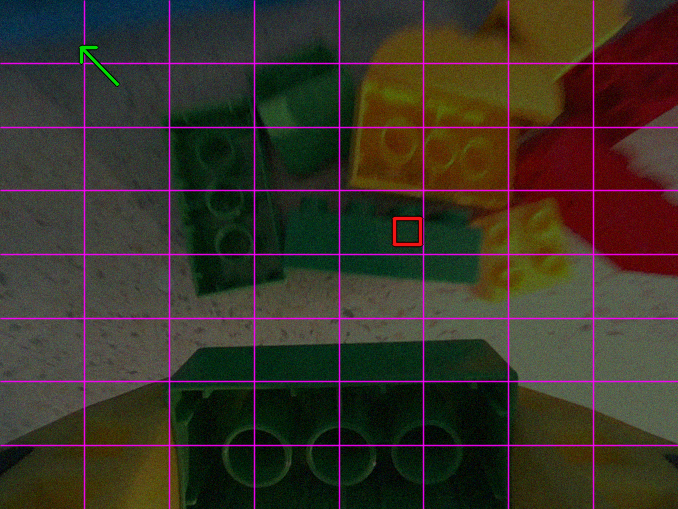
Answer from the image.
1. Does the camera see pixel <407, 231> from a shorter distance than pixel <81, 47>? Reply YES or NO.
YES
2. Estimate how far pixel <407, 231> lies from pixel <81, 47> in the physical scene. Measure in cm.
14.3 cm
